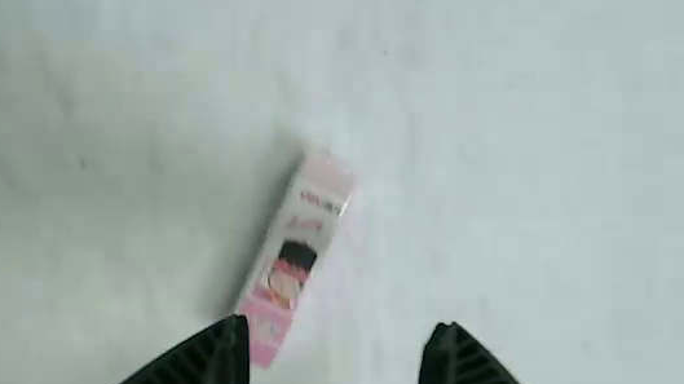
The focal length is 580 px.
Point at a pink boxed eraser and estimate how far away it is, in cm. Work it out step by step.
Location: (300, 234)
Opposite edges: (263, 246), (313, 270)
Span in the image = √((313 − 263)² + (270 − 246)²) = 55 px
Actual span ≈ 1.5 cm
Distance = focal length × actual span / span in the image = 580 × 1.5 / 55 = 15.8 cm
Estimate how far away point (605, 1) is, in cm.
15.7
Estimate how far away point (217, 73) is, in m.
0.158
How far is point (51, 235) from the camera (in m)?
0.167
